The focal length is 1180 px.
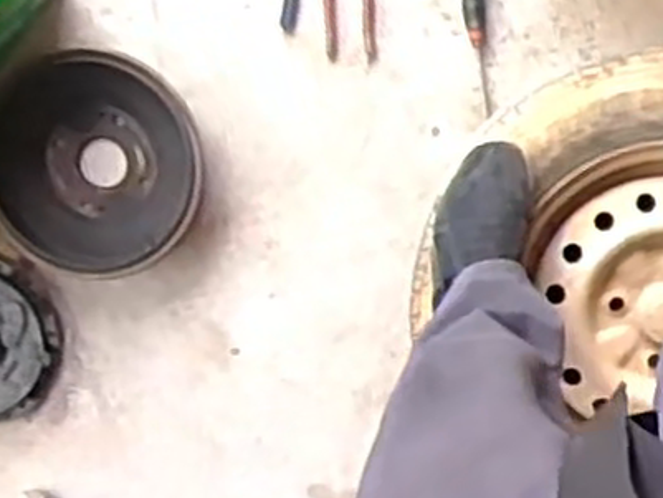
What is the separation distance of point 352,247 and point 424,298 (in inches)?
7.38

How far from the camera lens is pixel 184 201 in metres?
1.464

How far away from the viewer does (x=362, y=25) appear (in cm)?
142.6

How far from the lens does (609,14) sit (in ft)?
4.581

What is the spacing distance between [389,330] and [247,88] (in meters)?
0.335

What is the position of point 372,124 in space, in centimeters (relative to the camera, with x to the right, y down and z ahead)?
(5.1, -14.7, 143.6)

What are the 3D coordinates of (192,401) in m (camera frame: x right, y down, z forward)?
(-0.173, 0.192, 1.499)

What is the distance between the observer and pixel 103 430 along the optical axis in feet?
4.938

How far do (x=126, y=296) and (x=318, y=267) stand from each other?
0.237m

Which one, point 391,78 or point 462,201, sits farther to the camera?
point 391,78

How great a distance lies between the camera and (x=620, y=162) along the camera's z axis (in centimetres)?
125.8

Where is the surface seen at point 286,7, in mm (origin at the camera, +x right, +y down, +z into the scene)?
(-49, -280, 1425)

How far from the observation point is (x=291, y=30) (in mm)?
1426

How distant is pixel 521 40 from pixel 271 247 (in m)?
0.387

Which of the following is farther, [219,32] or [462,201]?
[219,32]

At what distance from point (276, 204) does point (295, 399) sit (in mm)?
243

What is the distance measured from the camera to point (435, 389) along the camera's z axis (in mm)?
766

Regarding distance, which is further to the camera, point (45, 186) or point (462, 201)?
point (45, 186)

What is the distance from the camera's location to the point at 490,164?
4.021 ft

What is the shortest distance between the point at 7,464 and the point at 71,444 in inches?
3.78

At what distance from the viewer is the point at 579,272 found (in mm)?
1286
